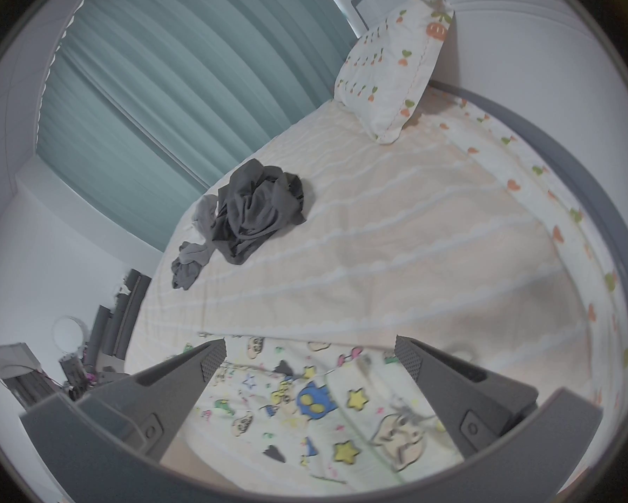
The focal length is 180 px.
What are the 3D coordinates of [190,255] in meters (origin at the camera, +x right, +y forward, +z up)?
(-0.425, 0.549, -0.013)

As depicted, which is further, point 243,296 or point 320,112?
point 320,112

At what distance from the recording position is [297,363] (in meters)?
0.232

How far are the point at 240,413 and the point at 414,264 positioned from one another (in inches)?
13.26

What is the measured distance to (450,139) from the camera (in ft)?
0.930

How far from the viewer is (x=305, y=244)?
35.0cm

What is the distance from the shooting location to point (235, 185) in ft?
1.368

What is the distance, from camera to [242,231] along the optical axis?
41.6cm

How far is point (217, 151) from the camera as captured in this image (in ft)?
4.153

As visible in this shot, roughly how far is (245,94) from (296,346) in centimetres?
149.0

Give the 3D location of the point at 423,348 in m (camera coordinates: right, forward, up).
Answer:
(0.050, 0.070, -0.044)

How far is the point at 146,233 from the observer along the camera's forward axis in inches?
74.09

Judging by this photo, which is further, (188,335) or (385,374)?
(188,335)

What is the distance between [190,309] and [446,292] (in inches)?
25.06

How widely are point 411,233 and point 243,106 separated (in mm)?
1426

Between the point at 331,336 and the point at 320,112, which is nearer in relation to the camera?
the point at 331,336

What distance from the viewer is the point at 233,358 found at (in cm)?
29.0

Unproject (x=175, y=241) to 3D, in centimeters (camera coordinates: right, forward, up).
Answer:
(-101.9, 112.6, 7.3)

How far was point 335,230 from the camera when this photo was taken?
325 millimetres

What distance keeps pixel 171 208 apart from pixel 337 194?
2080 mm

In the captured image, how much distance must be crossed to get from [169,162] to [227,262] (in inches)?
61.86

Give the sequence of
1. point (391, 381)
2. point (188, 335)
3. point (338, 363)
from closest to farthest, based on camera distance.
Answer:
1. point (391, 381)
2. point (338, 363)
3. point (188, 335)

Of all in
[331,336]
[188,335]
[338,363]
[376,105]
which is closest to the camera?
[338,363]
